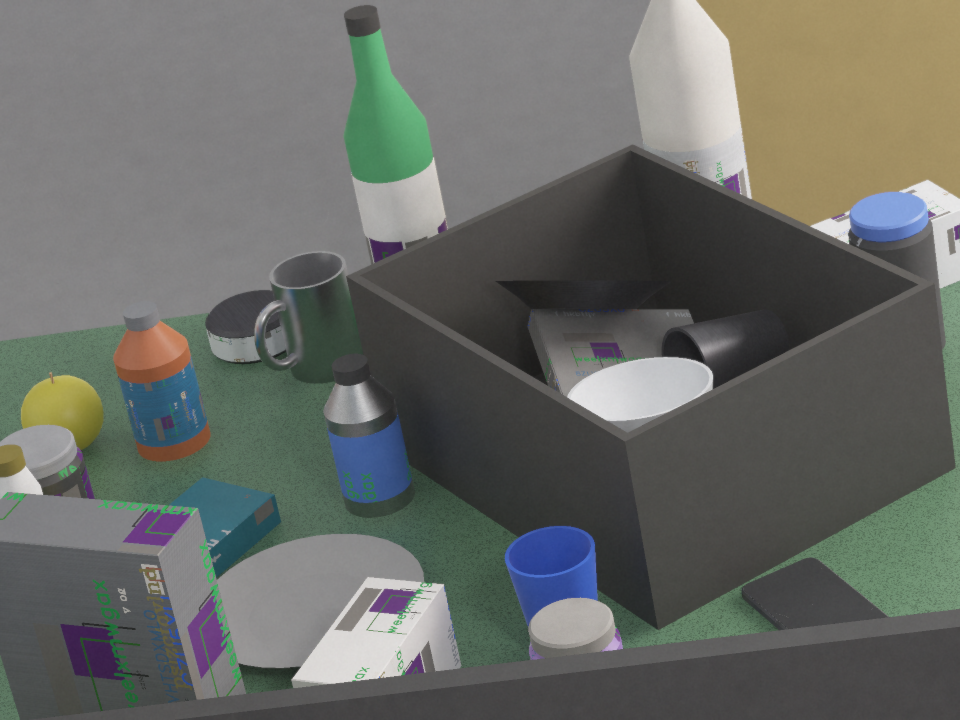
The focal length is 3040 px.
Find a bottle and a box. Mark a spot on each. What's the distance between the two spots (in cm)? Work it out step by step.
Bottle: pixel (159, 387), depth ≈ 263.5 cm
Box: pixel (385, 635), depth ≈ 223.7 cm
Difference across the image ≈ 27.4 cm
Depth difference = 263.5 − 223.7 = 39.8 cm
Distance = √(difference across the image² + depth difference²) = √(27.4² + 39.8²) = 48.3 cm
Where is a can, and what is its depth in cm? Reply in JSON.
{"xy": [240, 327], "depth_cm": 278.9}
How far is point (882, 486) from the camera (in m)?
2.401
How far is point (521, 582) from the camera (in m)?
2.257
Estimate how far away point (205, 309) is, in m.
4.750
